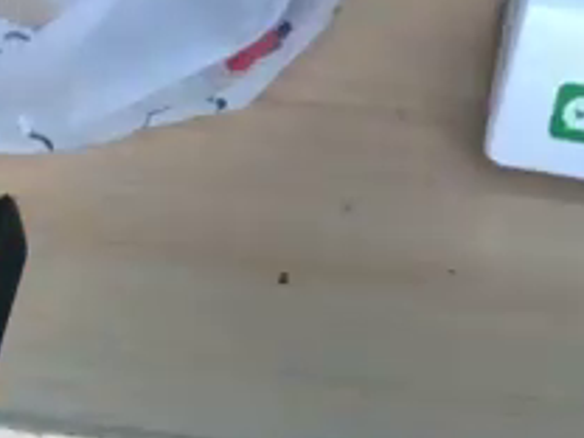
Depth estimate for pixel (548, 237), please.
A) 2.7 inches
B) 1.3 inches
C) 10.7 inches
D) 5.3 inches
C)

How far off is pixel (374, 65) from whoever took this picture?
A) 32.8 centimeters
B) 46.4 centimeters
A)

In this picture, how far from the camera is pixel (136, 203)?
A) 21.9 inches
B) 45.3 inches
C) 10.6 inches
C)

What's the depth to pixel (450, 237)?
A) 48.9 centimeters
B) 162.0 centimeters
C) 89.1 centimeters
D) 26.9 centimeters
D)

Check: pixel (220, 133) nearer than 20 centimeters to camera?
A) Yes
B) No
B)

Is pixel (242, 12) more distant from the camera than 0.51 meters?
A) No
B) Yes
A)

